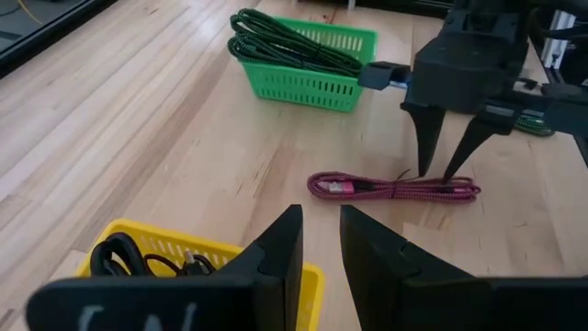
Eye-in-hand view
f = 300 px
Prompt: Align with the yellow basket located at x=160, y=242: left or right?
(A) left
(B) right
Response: A

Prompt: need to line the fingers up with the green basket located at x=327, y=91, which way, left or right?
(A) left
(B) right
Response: B

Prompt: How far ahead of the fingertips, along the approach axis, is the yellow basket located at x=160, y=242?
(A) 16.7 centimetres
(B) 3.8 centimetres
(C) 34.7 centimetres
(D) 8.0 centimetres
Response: D

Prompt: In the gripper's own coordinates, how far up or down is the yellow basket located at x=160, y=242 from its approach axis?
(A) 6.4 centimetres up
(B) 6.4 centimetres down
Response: B

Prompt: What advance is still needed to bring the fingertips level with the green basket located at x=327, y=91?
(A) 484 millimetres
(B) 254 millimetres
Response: B

